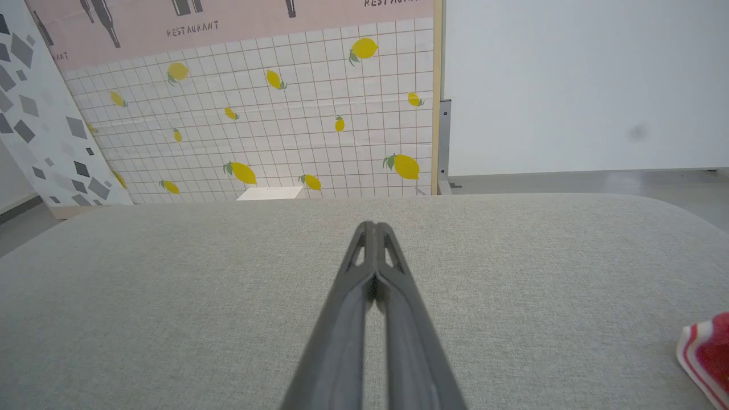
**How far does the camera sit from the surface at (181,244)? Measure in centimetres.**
around 37.4 centimetres

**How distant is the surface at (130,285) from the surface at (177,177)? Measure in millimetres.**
around 932 millimetres

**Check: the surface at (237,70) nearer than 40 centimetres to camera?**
no

